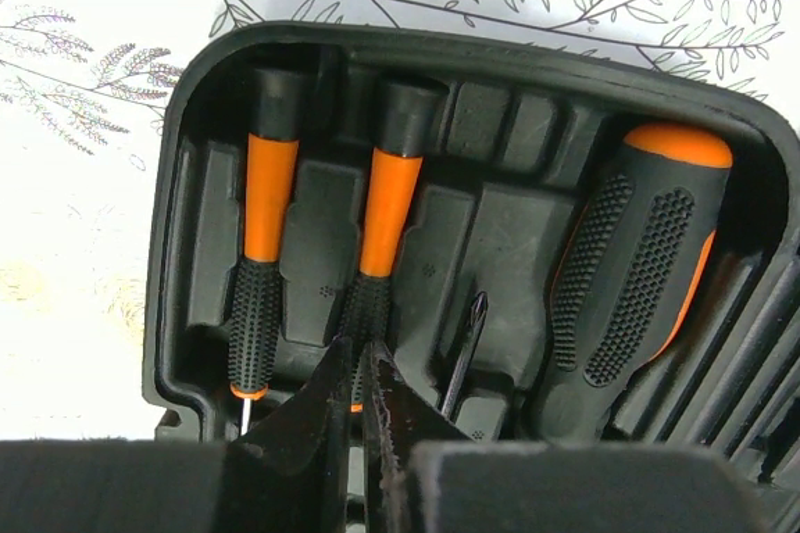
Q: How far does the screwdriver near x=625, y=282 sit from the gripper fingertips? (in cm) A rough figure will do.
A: ~7 cm
